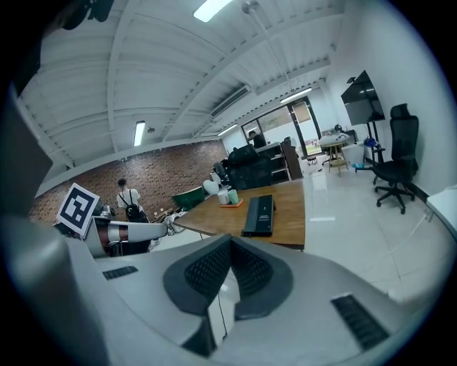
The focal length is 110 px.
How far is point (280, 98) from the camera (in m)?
3.320
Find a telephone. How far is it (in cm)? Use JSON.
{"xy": [259, 214], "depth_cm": 44.5}
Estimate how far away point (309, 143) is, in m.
3.548
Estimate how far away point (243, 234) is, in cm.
42.0
